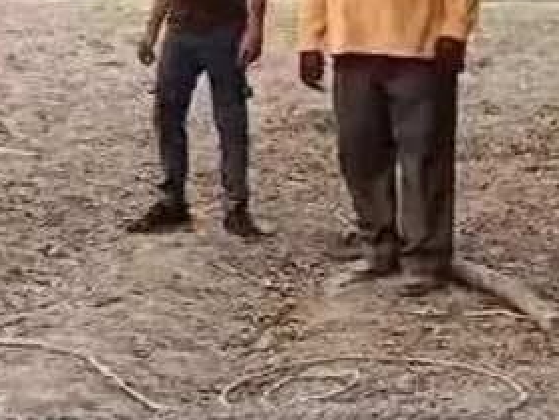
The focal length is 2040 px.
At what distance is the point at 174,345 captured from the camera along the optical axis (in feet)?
24.0

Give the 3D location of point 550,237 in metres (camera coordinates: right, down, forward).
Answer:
(1.29, 0.13, 9.80)

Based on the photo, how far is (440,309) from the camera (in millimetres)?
7771

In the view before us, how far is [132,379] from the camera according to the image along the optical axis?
6779 mm

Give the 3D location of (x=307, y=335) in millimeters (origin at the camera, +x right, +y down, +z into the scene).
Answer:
(102, 460, 7495)

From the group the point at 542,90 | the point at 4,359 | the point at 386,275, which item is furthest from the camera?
the point at 542,90

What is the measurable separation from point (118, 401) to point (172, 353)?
764 millimetres

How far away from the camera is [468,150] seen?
13305 millimetres

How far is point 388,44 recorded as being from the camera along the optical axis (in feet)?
25.5

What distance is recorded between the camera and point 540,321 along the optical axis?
297 inches

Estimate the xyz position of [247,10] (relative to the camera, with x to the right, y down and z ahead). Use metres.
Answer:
(-0.14, -0.85, 8.79)

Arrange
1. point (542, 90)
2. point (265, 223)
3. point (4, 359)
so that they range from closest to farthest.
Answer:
point (4, 359), point (265, 223), point (542, 90)

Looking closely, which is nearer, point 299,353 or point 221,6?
point 299,353

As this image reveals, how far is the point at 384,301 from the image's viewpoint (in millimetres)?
7914

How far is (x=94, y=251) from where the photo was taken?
8966 millimetres

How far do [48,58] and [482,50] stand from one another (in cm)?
477

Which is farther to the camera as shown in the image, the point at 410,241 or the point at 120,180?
the point at 120,180

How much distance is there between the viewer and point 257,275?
28.0 ft

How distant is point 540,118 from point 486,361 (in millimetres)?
8213

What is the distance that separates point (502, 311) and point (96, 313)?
1537 millimetres

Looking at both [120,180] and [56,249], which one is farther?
[120,180]

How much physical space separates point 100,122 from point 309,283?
5.74m

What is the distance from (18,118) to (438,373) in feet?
24.5
